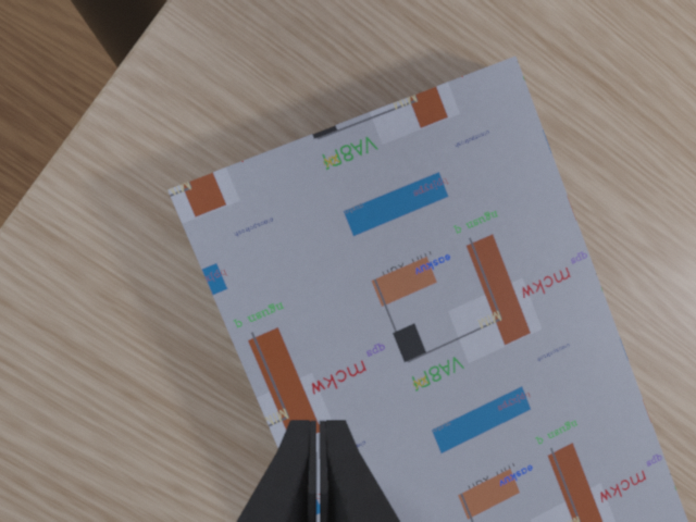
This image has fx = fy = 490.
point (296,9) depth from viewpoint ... 0.183 metres
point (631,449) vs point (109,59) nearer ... point (631,449)
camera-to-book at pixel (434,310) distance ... 0.180 metres
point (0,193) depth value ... 0.882 metres
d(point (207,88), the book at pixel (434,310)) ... 0.117 metres
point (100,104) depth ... 0.169 metres
